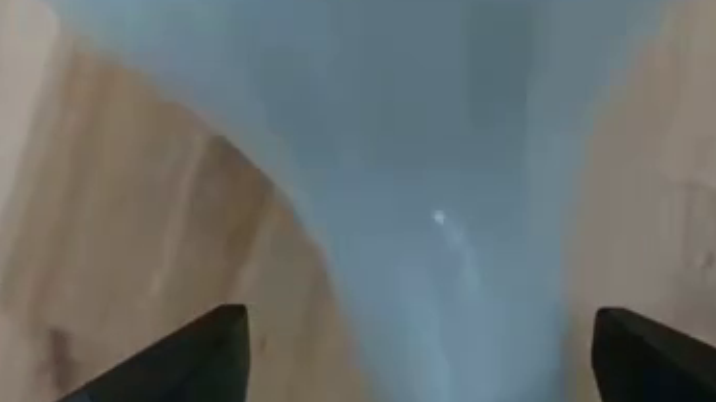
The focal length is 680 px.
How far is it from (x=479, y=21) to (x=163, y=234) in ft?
0.219

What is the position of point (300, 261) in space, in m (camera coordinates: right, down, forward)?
(-0.010, 0.011, 0.117)

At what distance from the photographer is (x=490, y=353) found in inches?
4.20

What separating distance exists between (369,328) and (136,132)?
0.056 meters

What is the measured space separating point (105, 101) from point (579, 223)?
8.9 cm

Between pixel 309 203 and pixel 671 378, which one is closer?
pixel 671 378

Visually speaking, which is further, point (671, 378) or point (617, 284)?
point (617, 284)

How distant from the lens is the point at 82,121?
0.411ft

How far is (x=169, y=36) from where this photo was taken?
0.124 m

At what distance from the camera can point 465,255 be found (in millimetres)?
109

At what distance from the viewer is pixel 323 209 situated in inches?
4.46

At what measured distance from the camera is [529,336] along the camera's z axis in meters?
0.108

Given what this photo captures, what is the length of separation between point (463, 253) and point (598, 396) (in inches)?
1.30

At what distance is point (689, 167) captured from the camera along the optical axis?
11.4 centimetres

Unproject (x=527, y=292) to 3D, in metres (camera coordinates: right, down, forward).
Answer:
(0.028, 0.015, 0.109)

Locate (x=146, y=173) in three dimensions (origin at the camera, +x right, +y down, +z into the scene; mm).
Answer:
(-38, -5, 122)

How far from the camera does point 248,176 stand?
121 mm

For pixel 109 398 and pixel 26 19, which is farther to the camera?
pixel 26 19

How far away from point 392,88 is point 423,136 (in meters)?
0.010

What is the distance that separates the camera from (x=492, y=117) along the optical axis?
0.113 metres
